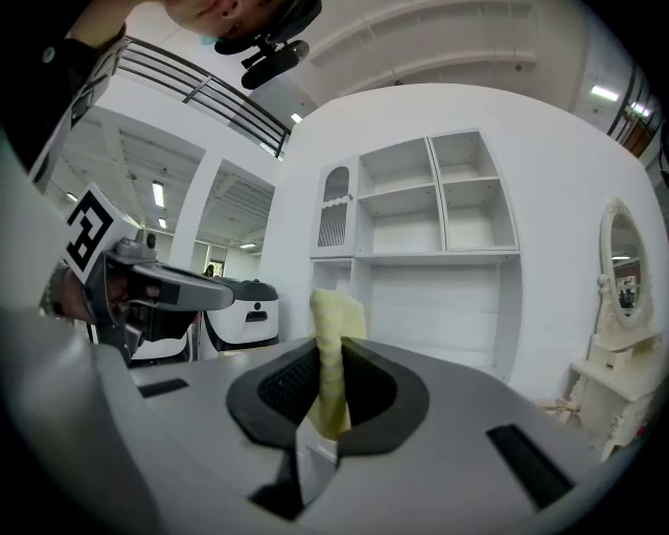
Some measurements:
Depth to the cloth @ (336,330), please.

0.3 ft

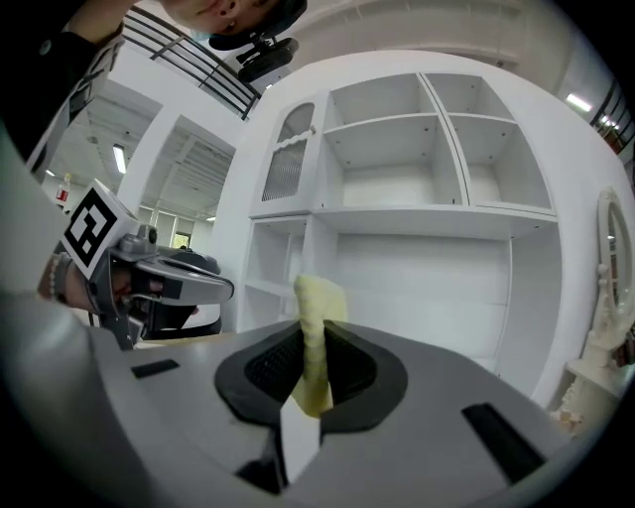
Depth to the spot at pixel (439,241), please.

1.5 ft

